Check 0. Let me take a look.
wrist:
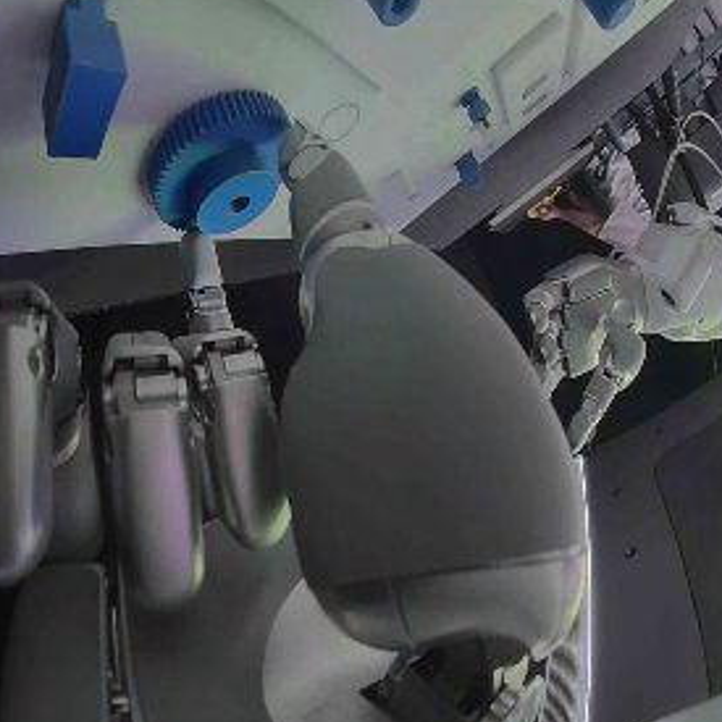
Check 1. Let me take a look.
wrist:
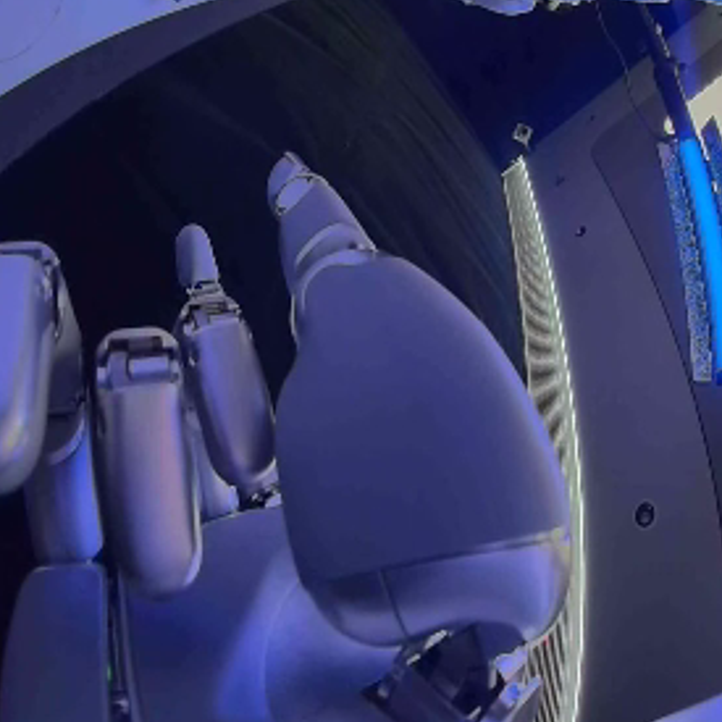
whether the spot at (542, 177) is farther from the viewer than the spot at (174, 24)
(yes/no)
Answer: yes
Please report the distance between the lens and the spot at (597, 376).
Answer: approximately 146.8cm
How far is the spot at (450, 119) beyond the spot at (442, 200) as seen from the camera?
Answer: approximately 53.1cm
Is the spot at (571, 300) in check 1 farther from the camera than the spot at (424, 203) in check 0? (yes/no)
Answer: yes
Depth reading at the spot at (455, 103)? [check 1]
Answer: approximately 242.8cm
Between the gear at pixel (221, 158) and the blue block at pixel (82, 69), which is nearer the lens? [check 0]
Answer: the blue block
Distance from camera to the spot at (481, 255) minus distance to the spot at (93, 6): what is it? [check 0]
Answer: approximately 237.1cm
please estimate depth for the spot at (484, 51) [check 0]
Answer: approximately 15.5cm
